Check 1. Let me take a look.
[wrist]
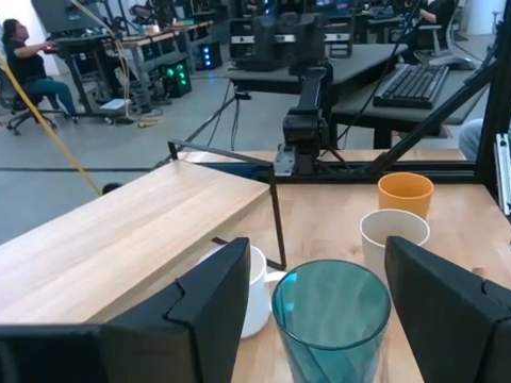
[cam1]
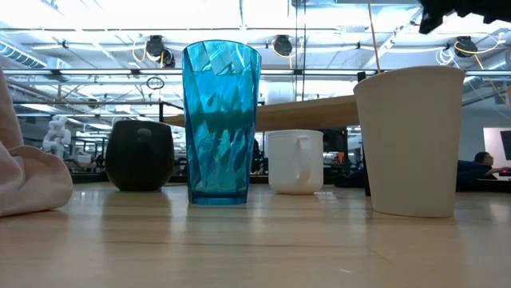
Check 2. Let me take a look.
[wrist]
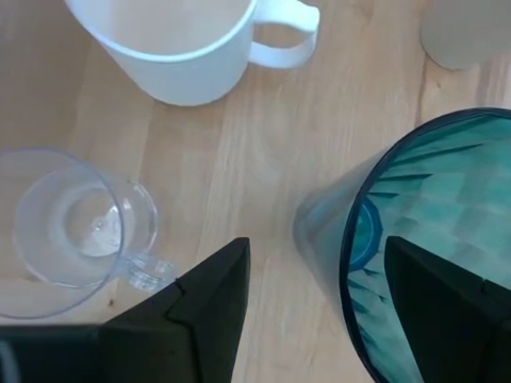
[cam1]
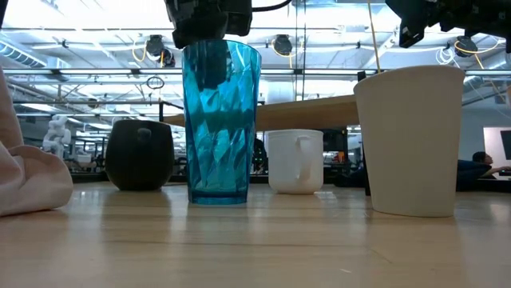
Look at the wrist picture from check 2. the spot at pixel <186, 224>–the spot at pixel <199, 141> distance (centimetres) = 5.6
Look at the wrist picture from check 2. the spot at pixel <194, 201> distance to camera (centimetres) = 23.2
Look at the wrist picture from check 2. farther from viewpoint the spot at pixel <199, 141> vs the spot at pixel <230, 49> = spot at pixel <199, 141>
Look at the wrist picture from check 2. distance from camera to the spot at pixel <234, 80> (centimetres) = 21.7
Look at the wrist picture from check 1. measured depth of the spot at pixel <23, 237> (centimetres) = 41.4
